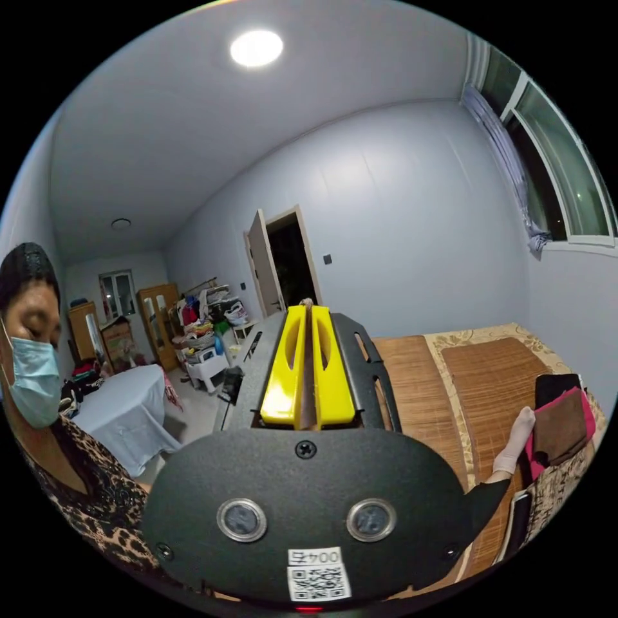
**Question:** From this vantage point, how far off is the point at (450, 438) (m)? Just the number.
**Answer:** 0.458

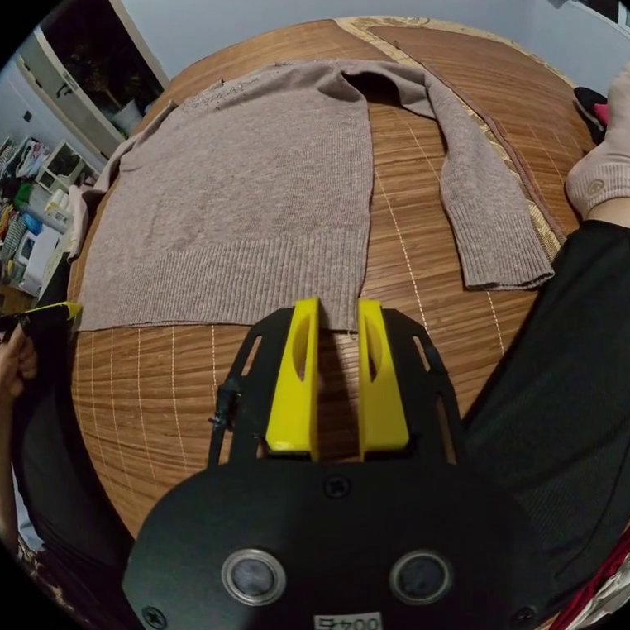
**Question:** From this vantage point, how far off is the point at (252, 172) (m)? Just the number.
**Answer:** 0.224

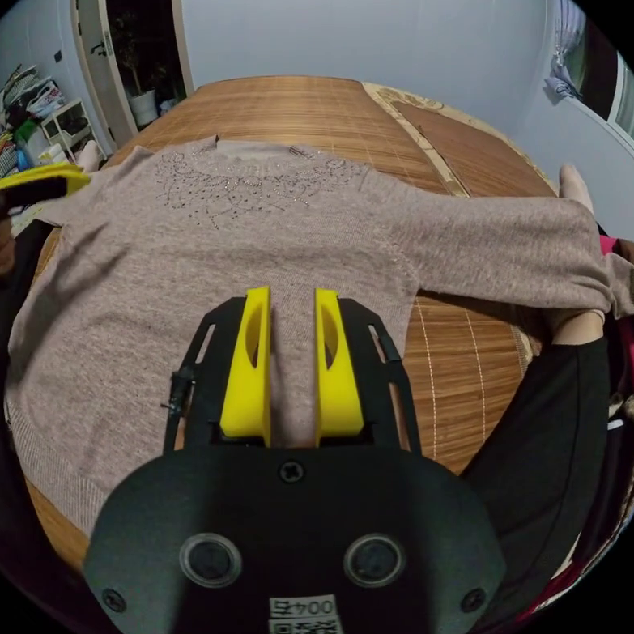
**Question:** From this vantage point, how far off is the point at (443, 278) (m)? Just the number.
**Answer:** 0.213

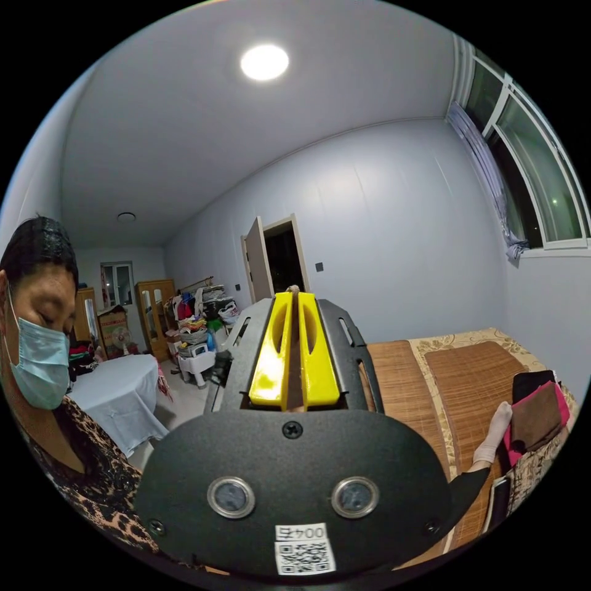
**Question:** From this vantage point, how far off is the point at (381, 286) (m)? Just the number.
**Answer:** 1.970

